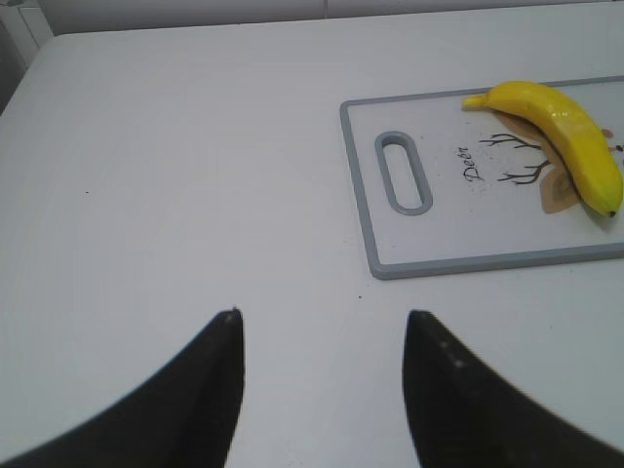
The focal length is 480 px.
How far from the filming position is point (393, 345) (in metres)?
0.356

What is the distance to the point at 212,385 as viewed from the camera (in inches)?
3.52

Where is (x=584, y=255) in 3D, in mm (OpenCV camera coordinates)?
(221, 29, 395)

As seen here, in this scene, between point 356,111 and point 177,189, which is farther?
point 356,111

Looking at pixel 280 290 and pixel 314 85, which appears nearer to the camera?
pixel 280 290

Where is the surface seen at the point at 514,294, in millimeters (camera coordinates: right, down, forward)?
(157, 59, 379)

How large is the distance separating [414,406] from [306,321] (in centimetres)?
26.7

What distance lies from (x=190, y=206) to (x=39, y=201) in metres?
0.148

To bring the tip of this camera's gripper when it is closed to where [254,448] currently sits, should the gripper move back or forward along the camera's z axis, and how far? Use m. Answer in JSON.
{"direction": "forward", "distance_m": 0.195}

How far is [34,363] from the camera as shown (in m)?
0.359

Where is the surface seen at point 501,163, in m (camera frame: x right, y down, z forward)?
(0.179, -0.054, 0.460)

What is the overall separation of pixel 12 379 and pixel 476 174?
41.8 centimetres

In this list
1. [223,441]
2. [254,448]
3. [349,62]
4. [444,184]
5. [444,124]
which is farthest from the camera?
[349,62]

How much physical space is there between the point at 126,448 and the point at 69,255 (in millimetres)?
404

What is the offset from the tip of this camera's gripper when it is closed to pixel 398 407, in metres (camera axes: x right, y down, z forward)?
(0.055, 0.095, 0.208)

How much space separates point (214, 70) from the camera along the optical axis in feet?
1.934

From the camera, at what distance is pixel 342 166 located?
1.561 ft

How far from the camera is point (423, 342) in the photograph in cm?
10.2

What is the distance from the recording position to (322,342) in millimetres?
359

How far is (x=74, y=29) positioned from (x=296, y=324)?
1.853ft

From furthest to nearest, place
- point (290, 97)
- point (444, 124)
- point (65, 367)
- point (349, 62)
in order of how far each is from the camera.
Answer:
1. point (349, 62)
2. point (290, 97)
3. point (444, 124)
4. point (65, 367)

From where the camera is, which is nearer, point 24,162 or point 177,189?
point 177,189

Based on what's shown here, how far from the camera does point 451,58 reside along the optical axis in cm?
58.3

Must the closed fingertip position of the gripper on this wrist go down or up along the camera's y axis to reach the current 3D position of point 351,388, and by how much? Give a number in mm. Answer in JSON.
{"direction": "down", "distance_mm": 86}

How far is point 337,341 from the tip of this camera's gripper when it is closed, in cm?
24.7

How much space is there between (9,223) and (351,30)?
0.457 metres

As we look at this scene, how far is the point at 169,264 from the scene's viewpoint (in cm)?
41.0
